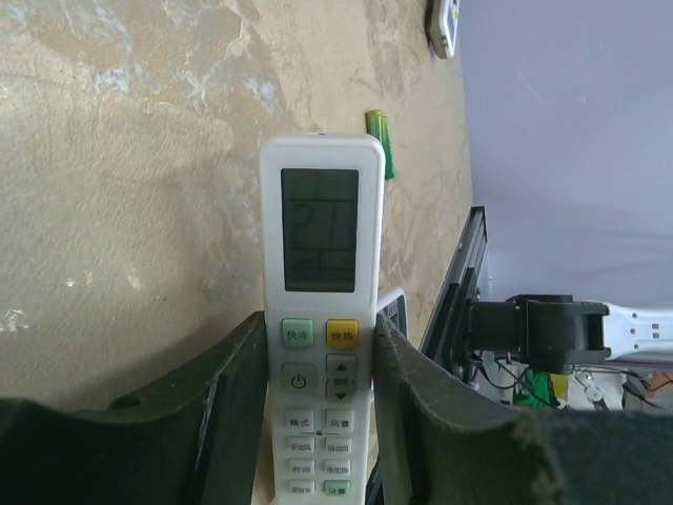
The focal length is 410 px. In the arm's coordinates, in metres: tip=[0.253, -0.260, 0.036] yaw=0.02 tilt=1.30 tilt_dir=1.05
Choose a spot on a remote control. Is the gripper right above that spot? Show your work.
Remote control: at (320, 211)
Spot straight below the gripper: (253, 322)
Gap right in the picture ≈ -0.031 m (measured in the arm's xy plane; from this camera angle, the point appears right of the landing spot)
Gap up in the picture ≈ 0.033 m
Picture right, in the arm's axes = (cos(yaw), sin(yaw)) = (cos(0.02), sin(0.02)) = (1.000, 0.020)
Picture up, in the arm's axes = (-sin(yaw), cos(yaw)) = (-0.020, 1.000)
Move = gap right × picture right + gap up × picture up = -0.031 × (1.000, 0.020) + 0.033 × (-0.020, 1.000) = (-0.032, 0.032) m
New position = tip + move = (0.253, -0.260) + (-0.032, 0.032) = (0.221, -0.228) m
Distance to move = √((-0.032)² + 0.032²) = 0.045 m
Lined up (within 0.02 m)? 0.045 ≥ 0.02, so no
